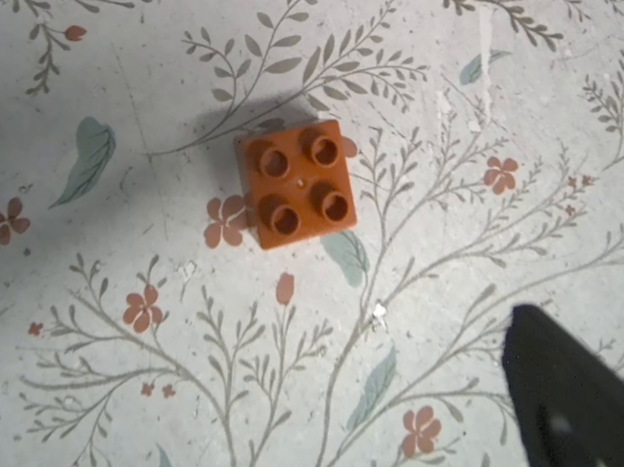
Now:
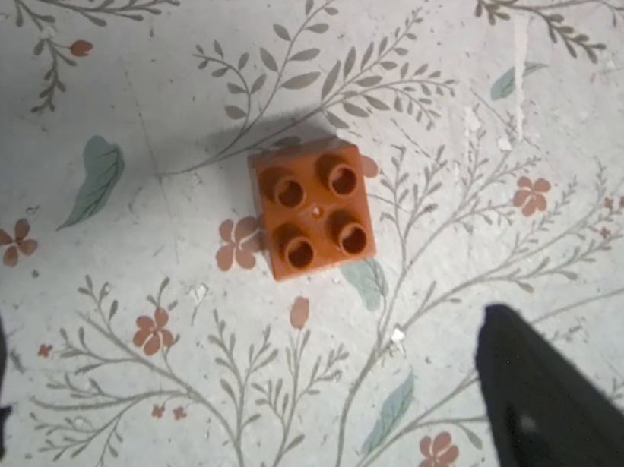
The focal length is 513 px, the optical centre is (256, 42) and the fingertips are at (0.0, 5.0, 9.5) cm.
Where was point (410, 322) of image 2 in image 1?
[391, 297]
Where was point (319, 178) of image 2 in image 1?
[303, 150]
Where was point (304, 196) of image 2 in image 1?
[288, 166]
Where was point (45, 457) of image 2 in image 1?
[33, 438]
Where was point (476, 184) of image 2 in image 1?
[449, 164]
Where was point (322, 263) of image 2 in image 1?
[306, 233]
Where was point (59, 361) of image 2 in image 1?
[50, 339]
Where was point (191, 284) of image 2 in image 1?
[180, 261]
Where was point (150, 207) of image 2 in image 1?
[140, 186]
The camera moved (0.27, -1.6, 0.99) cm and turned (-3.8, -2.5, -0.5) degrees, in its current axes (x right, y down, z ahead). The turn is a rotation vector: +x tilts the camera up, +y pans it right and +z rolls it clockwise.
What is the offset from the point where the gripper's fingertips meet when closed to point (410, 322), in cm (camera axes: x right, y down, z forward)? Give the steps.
In image 1: (391, 297)
Lens distortion: small
Without the rotation = (391, 297) rotated by (3.8, 2.5, 0.5) degrees = (409, 260)
Shift in y = 260 - 322 = -62 px
Pixels from centre = 260 - 42 = 218 px
Depth = (focal length * move down - pixels from centre * move ahead) / shift = (513 * (-1.6) - 218 * 0.99) / (-62) = (-820.8 - 215.82) / (-62) = -1036.62 / (-62) = 16.7 cm
Right of the camera ≈ 5.0 cm
Down from the camera ≈ 8.5 cm
From the fingertips = (right, down, depth) - fingertips = (5.0, 8.5, 16.7) - (0.0, 5.0, 9.5) = (5.0, 3.5, 7.2) cm
Between the fingers? no
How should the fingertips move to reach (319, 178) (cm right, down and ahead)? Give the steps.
In image 1: (303, 150)
Lens distortion: small
Without the rotation = (303, 150) rotated by (3.8, 2.5, 0.5) degrees = (324, 116)
Shift in y = 116 - 178 = -62 px
Pixels from centre = 116 - 42 = 74 px
Depth = (focal length * move down - pixels from centre * move ahead) / shift = (513 * (-1.6) - 74 * 0.99) / (-62) = (-820.8 - 73.26) / (-62) = -894.06 / (-62) = 14.4 cm
Right of the camera ≈ 1.8 cm
Down from the camera ≈ 3.6 cm
From the fingertips = (right, down, depth) - fingertips = (1.8, 3.6, 14.4) - (0.0, 5.0, 9.5) = (1.8, -1.4, 4.9) cm
Between the fingers? no
